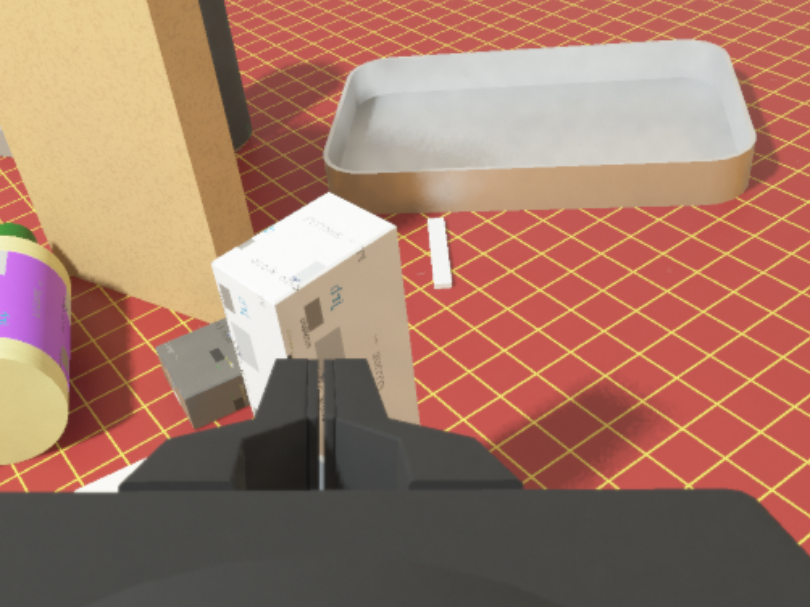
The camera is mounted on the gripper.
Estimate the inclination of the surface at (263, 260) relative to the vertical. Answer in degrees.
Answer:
90
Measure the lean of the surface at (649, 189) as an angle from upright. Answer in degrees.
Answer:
0
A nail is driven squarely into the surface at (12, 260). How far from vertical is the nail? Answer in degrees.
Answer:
27
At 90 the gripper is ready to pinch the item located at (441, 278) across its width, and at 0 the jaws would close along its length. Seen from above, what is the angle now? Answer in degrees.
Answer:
88
